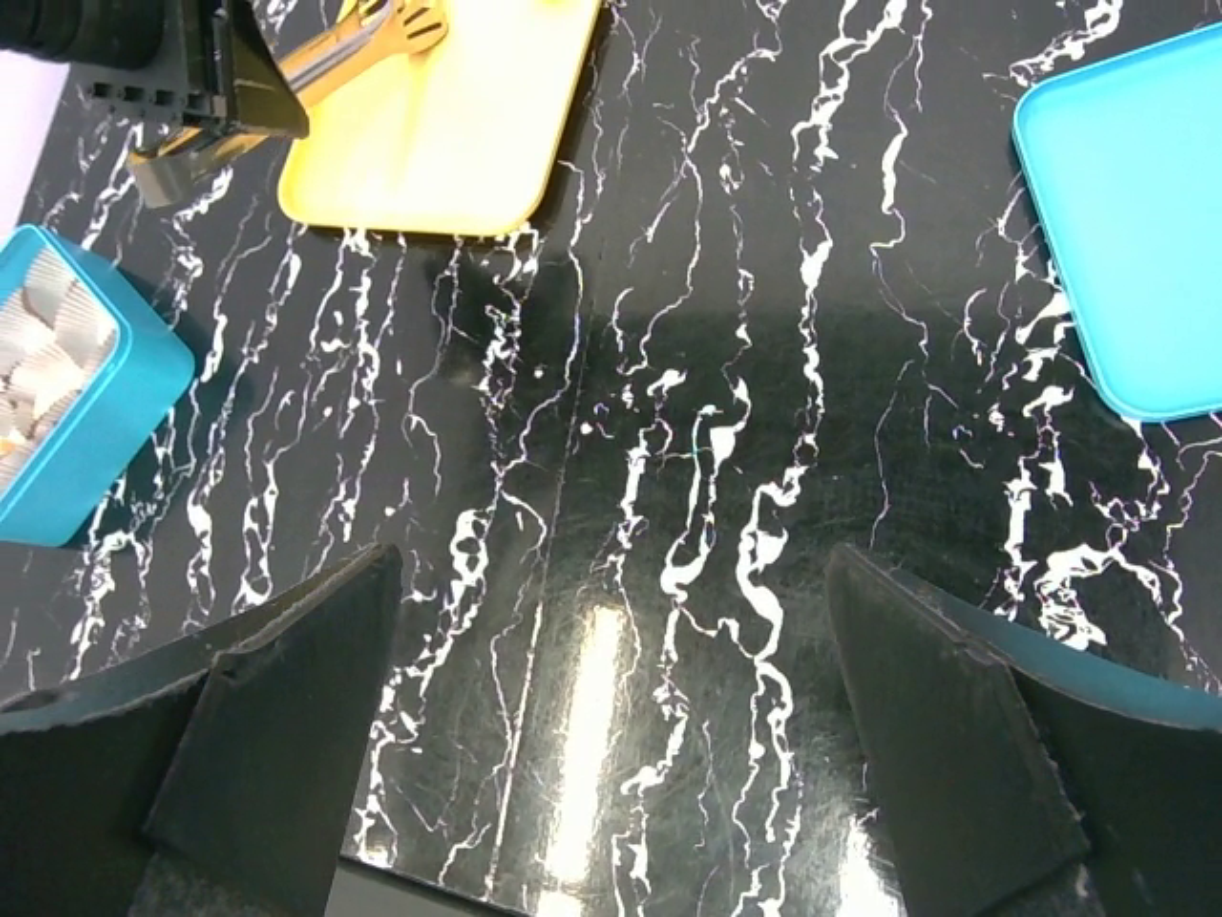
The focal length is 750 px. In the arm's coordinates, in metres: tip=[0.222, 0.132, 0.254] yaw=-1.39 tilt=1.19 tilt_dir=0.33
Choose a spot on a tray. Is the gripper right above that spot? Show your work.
Tray: at (1117, 138)
Where the gripper would land: (789, 639)
Offset right in the picture ~ 0.180 m
Offset up in the picture ~ 0.238 m
Picture right, in the arm's axes = (cos(yaw), sin(yaw)) = (cos(-1.39), sin(-1.39)) = (0.180, -0.984)
Picture up, in the arm's axes = (-sin(yaw), cos(yaw)) = (0.984, 0.180)
Move = offset right * picture right + offset up * picture up = 0.180 * (0.180, -0.984) + 0.238 * (0.984, 0.180) = (0.267, -0.134) m
Target = tip + move = (0.222, 0.132) + (0.267, -0.134) = (0.489, -0.002) m
Distance to move = sqrt(0.267**2 + (-0.134)**2) = 0.299 m
Lined up (within 0.02 m)? 0.299 >= 0.02, so no
